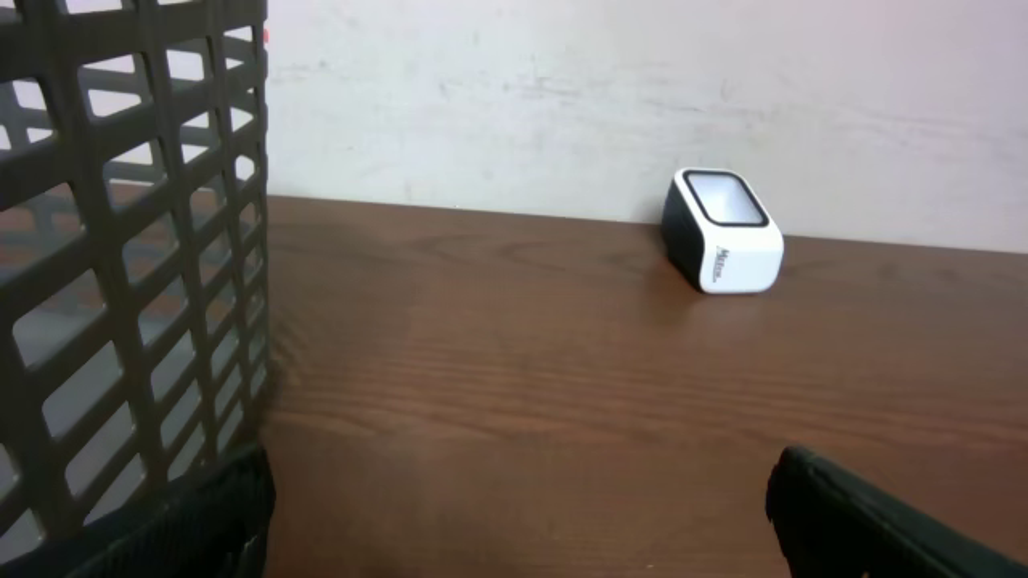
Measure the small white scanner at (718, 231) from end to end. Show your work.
Real size: about 11.2 cm
Edge pixels: (662, 231), (779, 231)
Size in the image = 779 - 662 = 117 px
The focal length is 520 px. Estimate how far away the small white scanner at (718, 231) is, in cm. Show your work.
Distance = focal length * real size / size in the image = 520 * 11.2 / 117 = 49.8 cm
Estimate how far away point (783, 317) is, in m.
0.481
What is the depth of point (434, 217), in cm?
57.6
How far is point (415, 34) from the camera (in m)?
0.509
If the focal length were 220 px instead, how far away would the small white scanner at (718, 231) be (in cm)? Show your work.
Distance = focal length * real size / size in the image = 220 * 11.2 / 117 = 21.1 cm
